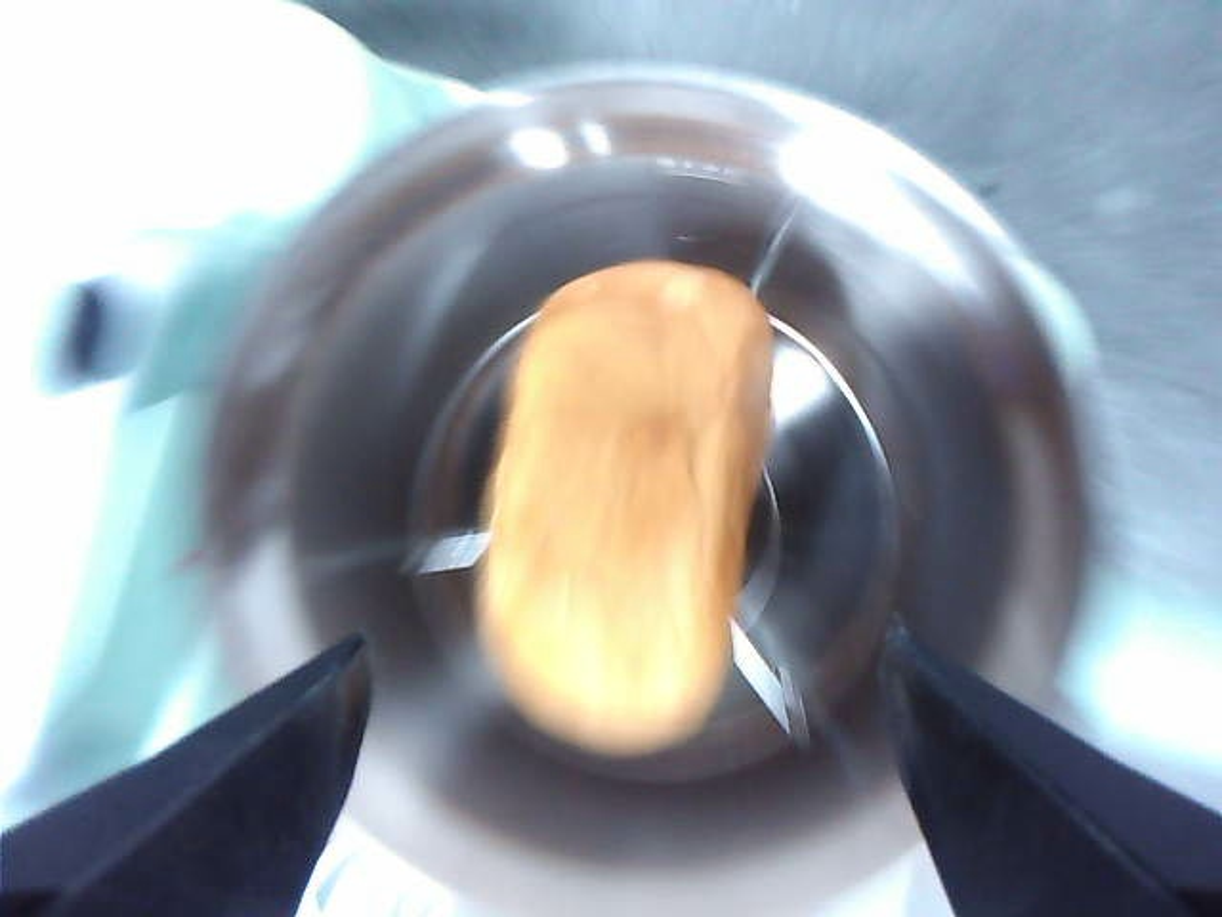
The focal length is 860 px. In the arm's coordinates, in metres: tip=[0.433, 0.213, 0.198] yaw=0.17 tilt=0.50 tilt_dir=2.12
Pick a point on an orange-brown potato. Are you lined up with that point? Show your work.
Orange-brown potato: pixel (629, 499)
Where the gripper would land: (661, 640)
Error right in the picture: about -0.005 m
Error up in the picture: about 0.024 m
Picture right, in the arm's axes = (cos(yaw), sin(yaw)) = (cos(0.17), sin(0.17)) = (0.986, 0.169)
Picture up, in the arm's axes = (-sin(yaw), cos(yaw)) = (-0.169, 0.986)
Move = error right * picture right + error up * picture up = -0.005 * (0.986, 0.169) + 0.024 * (-0.169, 0.986) = (-0.009, 0.023) m
Target = tip + move = (0.433, 0.213) + (-0.009, 0.023) = (0.424, 0.236) m
Length of the move = sqrt((-0.009)^2 + 0.023^2) = 0.025 m
Lined up (within 0.02 m)? 0.025 >= 0.02, so no
